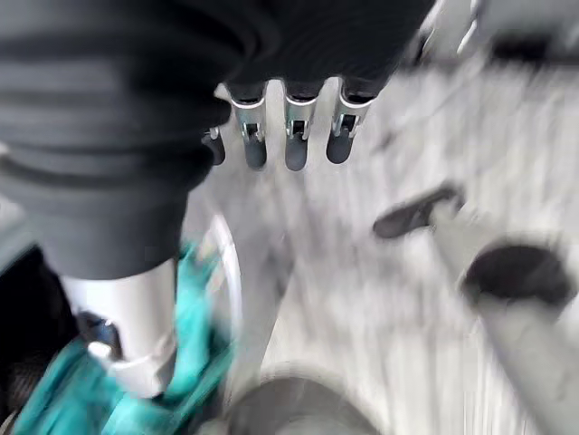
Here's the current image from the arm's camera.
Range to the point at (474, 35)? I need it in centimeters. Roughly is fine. 42 centimeters or so.
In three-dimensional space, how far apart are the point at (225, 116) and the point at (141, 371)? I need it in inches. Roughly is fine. About 3 inches apart.
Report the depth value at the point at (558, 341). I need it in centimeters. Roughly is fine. Approximately 23 centimeters.
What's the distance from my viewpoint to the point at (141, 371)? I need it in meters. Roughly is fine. Approximately 0.08 meters.
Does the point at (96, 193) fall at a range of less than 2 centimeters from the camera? no
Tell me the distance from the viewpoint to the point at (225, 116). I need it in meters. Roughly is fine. That's 0.06 meters.
